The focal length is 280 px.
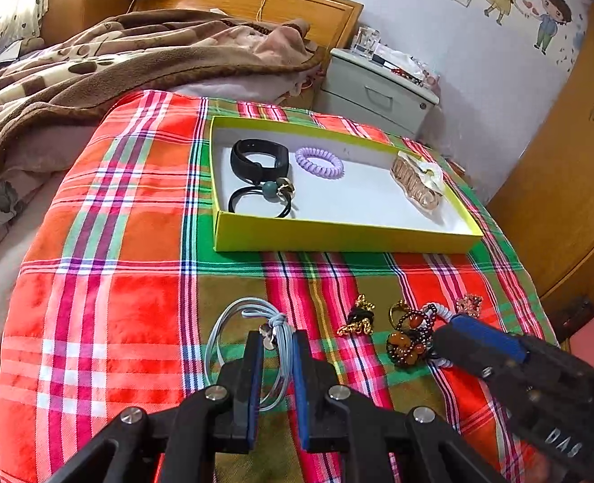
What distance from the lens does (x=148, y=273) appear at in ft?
0.487

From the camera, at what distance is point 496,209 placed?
1.185 metres

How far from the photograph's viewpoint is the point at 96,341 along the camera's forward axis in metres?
0.111

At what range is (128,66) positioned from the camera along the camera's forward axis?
1.164 feet

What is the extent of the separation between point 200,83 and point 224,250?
1.489 feet

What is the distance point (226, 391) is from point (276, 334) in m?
0.051

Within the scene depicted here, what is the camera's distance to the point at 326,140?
0.993 feet

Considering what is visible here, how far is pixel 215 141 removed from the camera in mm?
260

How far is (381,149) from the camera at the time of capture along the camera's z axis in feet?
1.082

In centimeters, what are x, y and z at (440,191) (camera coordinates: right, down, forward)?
(16.1, -5.8, 27.7)

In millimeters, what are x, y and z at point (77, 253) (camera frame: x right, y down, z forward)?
(-141, 4, 138)

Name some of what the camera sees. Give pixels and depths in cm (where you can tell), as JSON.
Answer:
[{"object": "yellow box", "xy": [343, 235], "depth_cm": 19.6}, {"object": "grey-blue hair tie", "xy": [235, 318]}]

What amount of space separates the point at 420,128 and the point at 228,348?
3.232 feet

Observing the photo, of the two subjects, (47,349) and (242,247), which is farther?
(242,247)

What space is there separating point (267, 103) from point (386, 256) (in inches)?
24.01

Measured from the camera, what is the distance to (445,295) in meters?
0.221

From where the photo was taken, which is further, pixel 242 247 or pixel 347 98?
pixel 347 98

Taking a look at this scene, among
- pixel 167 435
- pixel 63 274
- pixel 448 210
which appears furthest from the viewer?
pixel 448 210
